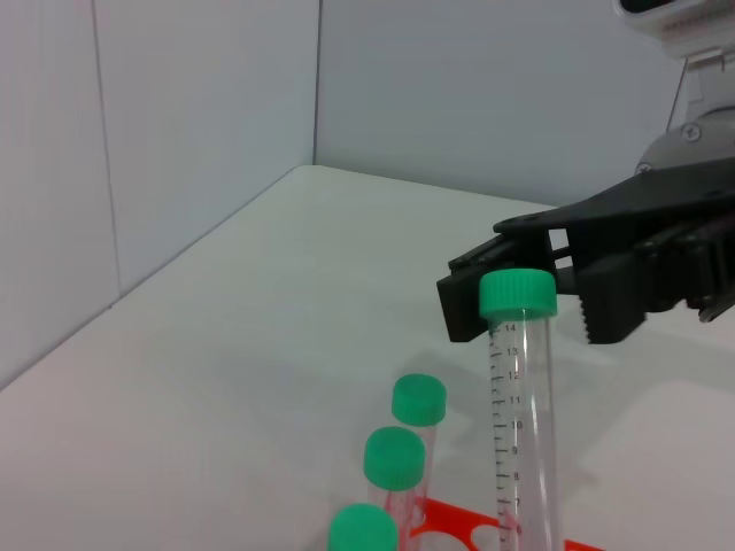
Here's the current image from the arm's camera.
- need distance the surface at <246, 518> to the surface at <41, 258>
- approx 20.8 centimeters
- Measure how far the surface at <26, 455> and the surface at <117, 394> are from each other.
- It comes to 6.3 centimeters.
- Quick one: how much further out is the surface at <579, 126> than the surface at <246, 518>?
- by 38.3 centimeters
